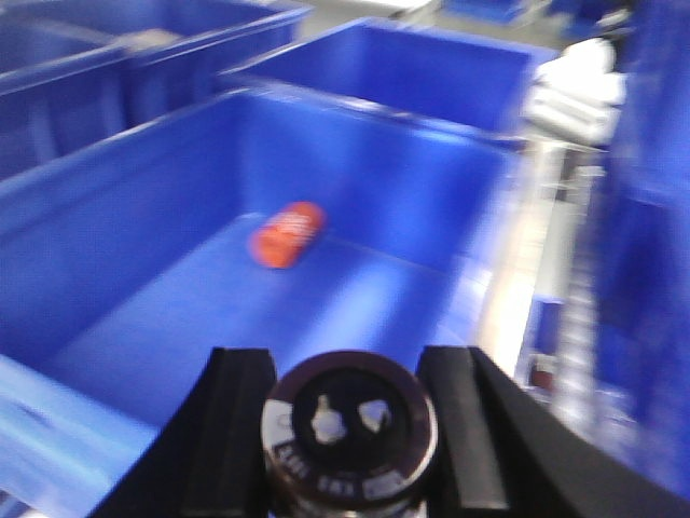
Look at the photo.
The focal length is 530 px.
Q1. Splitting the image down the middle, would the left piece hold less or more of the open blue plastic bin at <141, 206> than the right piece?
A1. more

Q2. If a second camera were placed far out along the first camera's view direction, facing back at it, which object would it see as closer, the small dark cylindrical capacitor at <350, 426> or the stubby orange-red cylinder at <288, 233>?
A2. the stubby orange-red cylinder

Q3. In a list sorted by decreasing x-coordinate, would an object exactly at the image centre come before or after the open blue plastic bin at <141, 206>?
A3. before

